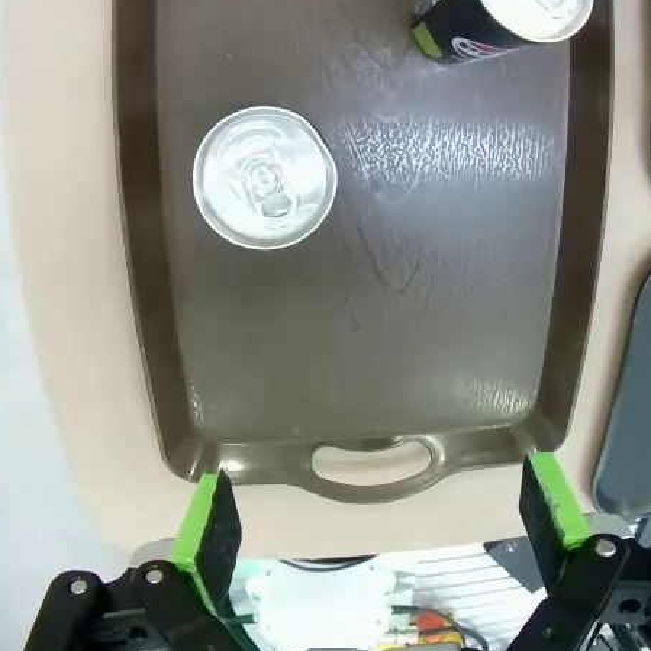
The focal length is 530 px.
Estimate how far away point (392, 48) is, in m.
0.272
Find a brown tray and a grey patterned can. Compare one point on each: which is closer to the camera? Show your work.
Brown tray: at (371, 325), depth ≈ 33.5 cm
Grey patterned can: at (266, 177), depth ≈ 18.1 cm
Compare the depths: 18.1 < 33.5
Closer to the camera: grey patterned can
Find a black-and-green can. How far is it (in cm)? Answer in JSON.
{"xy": [509, 5], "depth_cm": 16.4}
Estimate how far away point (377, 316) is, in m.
0.333
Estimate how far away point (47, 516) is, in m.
0.436
